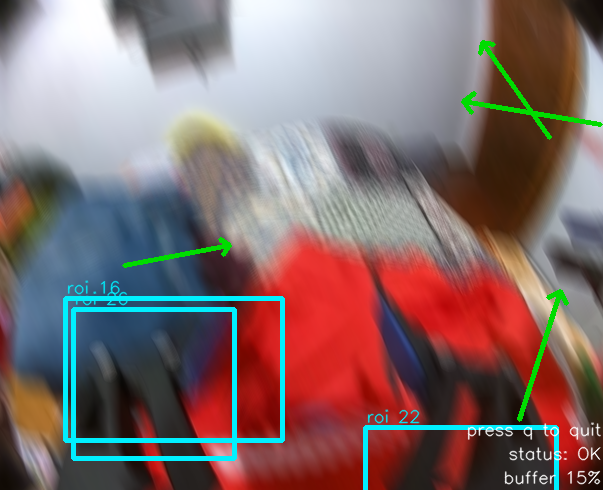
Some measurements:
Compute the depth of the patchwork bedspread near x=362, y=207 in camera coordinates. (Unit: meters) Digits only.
0.454

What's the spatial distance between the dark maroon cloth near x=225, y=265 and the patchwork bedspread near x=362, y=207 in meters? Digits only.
0.317

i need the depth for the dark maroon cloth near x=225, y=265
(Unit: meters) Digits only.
0.222

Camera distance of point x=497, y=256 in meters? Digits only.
0.331

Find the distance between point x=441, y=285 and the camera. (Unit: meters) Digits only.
0.270

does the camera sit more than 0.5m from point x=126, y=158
Yes

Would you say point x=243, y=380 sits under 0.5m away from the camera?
Yes

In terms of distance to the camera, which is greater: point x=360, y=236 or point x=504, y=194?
point x=504, y=194

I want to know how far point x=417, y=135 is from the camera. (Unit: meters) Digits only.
1.498

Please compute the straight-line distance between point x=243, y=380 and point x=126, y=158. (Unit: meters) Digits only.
1.380

